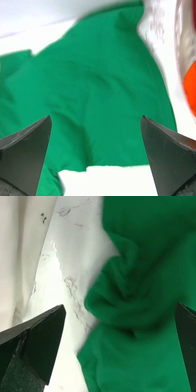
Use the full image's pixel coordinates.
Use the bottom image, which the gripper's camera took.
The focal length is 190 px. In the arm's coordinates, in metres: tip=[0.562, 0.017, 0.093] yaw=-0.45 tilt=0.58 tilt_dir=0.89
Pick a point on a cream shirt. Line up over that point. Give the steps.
Cream shirt: at (0, 239)
Where the gripper would land: (109, 280)
Gap right in the image ≈ -0.098 m
Gap up in the image ≈ 0.049 m
Image right, in the arm's axes = (cos(yaw), sin(yaw)) = (cos(-0.45), sin(-0.45)) = (0.900, -0.435)
Image up, in the arm's axes = (-sin(yaw), cos(yaw)) = (0.435, 0.900)
Move = gap right × image right + gap up × image up = -0.098 × (0.900, -0.435) + 0.049 × (0.435, 0.900) = (-0.067, 0.087) m
New position = tip + move = (0.562, 0.017) + (-0.067, 0.087) = (0.495, 0.104) m
Distance to move = √((-0.067)² + 0.087²) = 0.110 m
Lined up before the move (within 0.02 m)? 0.110 ≥ 0.02, so no
